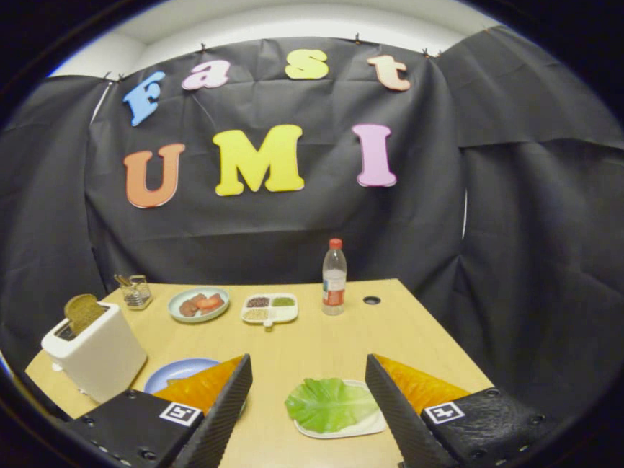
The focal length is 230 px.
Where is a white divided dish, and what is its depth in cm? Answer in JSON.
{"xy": [270, 308], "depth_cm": 63.4}
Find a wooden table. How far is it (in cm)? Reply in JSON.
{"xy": [317, 337], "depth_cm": 52.8}
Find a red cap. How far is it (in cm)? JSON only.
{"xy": [336, 244], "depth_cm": 57.8}
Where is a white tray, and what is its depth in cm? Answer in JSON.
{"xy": [369, 425], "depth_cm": 23.9}
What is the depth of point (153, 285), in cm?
78.1
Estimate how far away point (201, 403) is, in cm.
7.4
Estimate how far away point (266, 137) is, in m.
0.801
